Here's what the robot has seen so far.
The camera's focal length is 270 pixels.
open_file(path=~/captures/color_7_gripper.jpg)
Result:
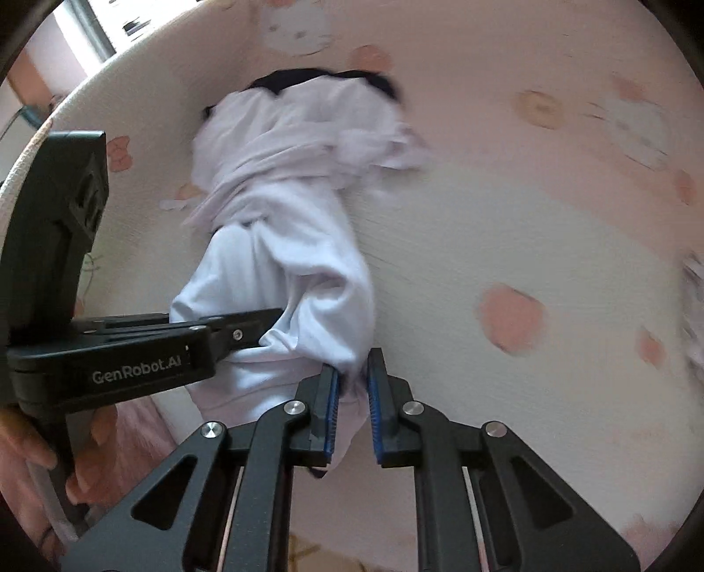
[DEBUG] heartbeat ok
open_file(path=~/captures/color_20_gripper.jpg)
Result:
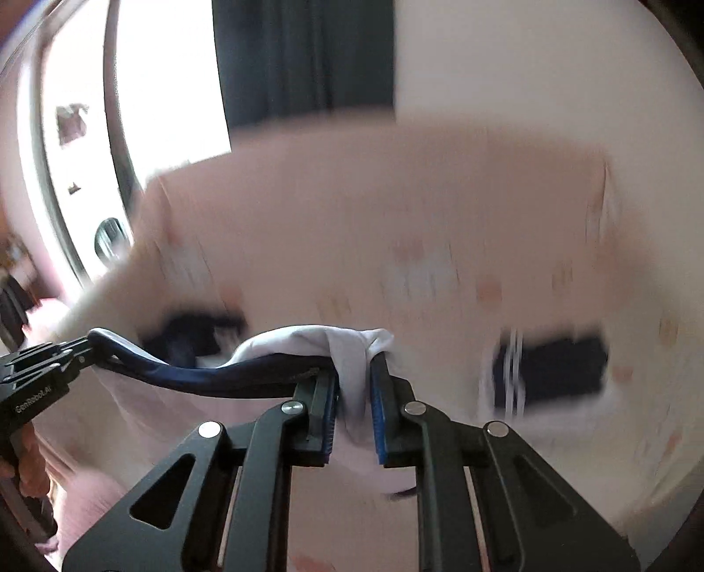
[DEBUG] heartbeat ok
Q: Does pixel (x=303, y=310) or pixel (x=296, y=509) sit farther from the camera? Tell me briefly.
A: Pixel (x=303, y=310) is further.
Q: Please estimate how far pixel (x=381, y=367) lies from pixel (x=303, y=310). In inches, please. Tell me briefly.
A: Close to 22 inches.
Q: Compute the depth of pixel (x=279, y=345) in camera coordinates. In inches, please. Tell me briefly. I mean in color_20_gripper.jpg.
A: Depth: 4 inches.
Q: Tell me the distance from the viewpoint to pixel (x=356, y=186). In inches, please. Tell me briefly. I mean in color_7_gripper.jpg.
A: Close to 11 inches.
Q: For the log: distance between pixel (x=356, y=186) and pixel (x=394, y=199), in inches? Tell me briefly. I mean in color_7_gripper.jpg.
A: Roughly 2 inches.
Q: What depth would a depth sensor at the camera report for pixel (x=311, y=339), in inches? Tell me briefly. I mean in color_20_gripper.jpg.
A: 4 inches from the camera.
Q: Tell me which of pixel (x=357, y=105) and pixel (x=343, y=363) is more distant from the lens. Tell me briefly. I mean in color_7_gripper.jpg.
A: The farther one is pixel (x=357, y=105).
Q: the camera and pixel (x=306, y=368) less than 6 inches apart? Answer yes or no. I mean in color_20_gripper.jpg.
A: Yes
